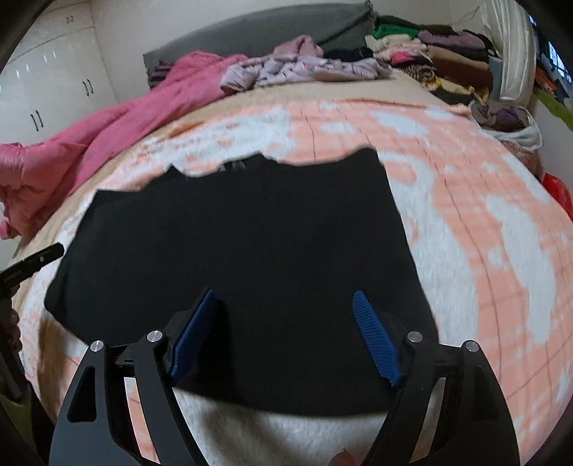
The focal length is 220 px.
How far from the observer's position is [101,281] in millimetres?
160

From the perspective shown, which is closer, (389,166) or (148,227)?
(148,227)

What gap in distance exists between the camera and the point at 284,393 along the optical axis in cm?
9.7

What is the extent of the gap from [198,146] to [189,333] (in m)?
0.376

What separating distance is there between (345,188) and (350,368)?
0.475 ft

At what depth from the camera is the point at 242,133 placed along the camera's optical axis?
0.367 metres

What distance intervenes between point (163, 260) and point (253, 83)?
0.898 m

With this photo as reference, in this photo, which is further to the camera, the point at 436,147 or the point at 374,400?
the point at 436,147

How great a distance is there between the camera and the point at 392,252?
0.139 meters

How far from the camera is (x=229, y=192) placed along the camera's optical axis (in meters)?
0.213

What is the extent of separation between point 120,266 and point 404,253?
24.7 cm

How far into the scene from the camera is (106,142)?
609mm

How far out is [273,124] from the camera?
1.228ft

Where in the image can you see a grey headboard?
(250, 32)

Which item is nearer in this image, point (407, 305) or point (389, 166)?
point (407, 305)

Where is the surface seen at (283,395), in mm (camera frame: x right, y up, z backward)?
(-1, -87, -97)

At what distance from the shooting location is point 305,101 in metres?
0.495

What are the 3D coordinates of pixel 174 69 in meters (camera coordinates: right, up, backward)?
(-0.894, 1.337, -1.224)
